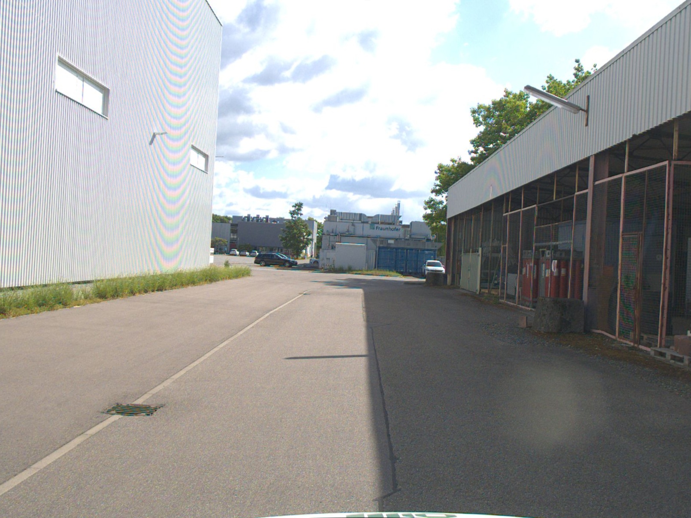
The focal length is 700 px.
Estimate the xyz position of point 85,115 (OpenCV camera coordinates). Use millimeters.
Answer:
(-8432, -4453, 22809)

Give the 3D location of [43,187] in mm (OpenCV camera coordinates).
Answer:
(-8612, -1955, 20110)

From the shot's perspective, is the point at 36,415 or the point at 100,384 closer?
the point at 36,415

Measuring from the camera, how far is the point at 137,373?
363 inches

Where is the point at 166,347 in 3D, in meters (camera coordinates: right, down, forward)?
(-2.95, 1.39, 11.59)

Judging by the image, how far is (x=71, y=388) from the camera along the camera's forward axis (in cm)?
799

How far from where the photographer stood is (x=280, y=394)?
804cm

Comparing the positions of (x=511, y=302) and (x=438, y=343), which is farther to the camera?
(x=511, y=302)

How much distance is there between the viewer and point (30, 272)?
1962 cm

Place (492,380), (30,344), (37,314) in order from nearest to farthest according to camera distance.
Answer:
(492,380), (30,344), (37,314)

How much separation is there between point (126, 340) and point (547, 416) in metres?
7.61

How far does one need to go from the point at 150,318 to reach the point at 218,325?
5.28ft

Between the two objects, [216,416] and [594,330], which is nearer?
[216,416]

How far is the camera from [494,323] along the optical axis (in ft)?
56.5

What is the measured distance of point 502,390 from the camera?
839 centimetres

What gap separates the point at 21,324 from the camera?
42.2 ft

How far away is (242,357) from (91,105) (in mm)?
15848

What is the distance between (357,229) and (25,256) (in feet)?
193

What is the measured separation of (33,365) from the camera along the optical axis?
9.12 m

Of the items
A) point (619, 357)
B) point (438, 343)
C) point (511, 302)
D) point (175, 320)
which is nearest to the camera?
point (619, 357)

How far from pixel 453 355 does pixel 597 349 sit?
120 inches

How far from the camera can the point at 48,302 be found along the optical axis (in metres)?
15.3

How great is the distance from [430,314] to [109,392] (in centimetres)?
1277
